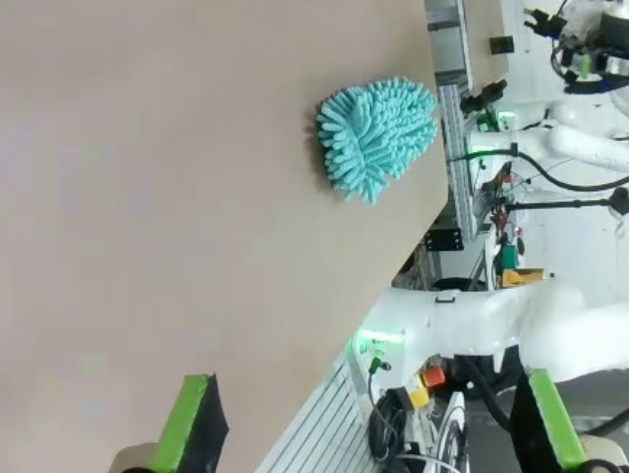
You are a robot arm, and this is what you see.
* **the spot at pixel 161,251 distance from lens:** 13 inches
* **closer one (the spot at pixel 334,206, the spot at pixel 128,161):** the spot at pixel 128,161
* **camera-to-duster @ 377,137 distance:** 21 inches
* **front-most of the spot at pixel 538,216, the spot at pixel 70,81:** the spot at pixel 70,81
